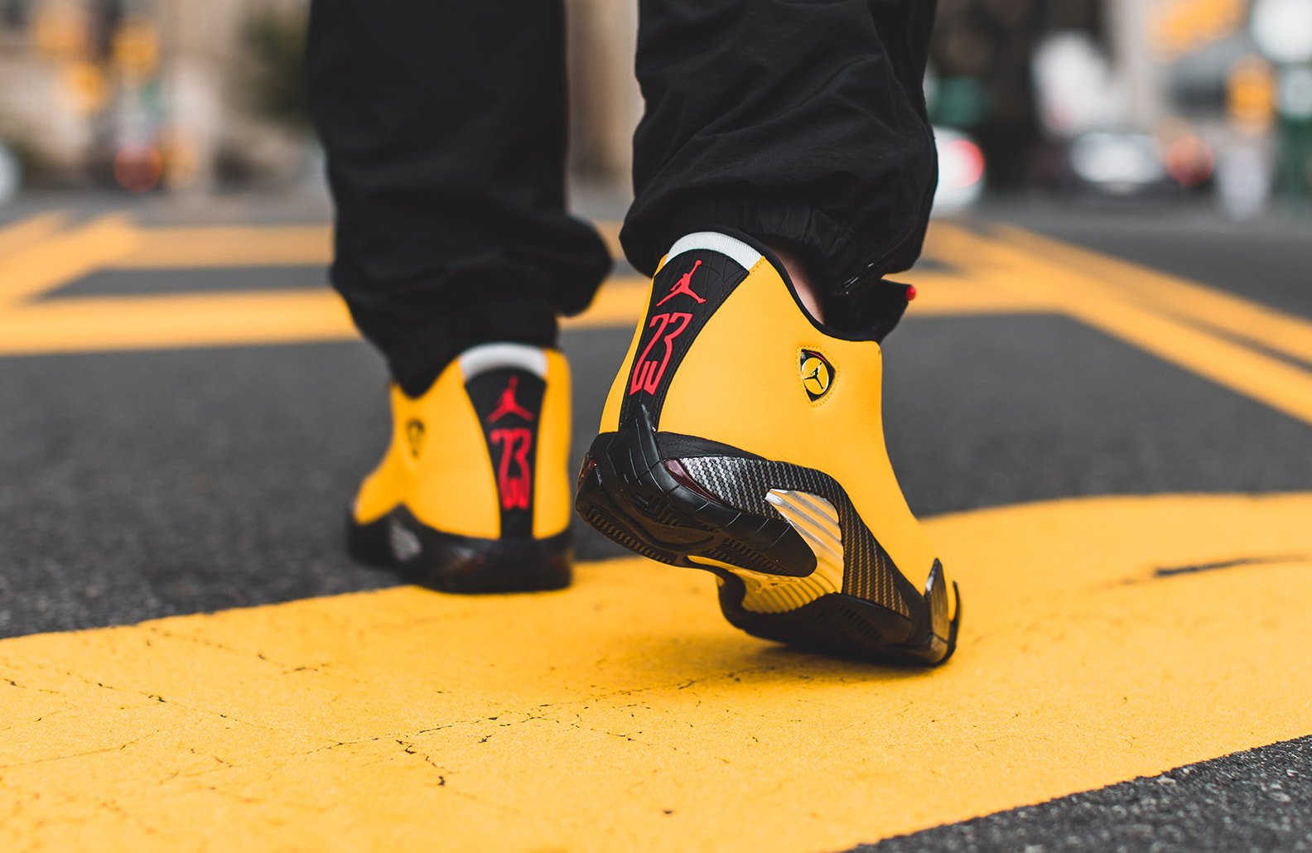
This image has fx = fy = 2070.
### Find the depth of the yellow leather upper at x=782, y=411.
The yellow leather upper at x=782, y=411 appears at a camera distance of 0.939 m.

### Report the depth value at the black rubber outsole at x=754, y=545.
The black rubber outsole at x=754, y=545 is at a depth of 0.914 m.

